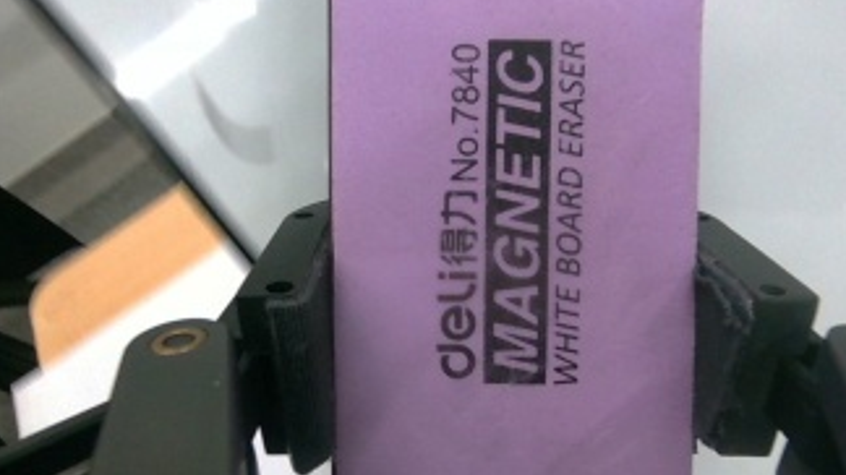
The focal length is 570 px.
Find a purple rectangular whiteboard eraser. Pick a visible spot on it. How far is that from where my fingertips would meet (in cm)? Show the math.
Where the fingertips would meet: pixel (484, 273), depth ≈ 10.8 cm
Purple rectangular whiteboard eraser: pixel (515, 90), depth ≈ 9.1 cm
Forward = object depth - fingertip depth = 9.1 - 10.8 = -1.7 cm
Right of the fingertips ≈ 0.4 cm
Down from the fingertips ≈ -2.9 cm
Distance = sqrt(forward^2 + right^2 + down^2) = sqrt((-1.7)^2 + 0.4^2 + (-2.9)^2) = 3.4 cm
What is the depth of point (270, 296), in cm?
7.8
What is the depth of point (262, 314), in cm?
7.9
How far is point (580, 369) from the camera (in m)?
0.092
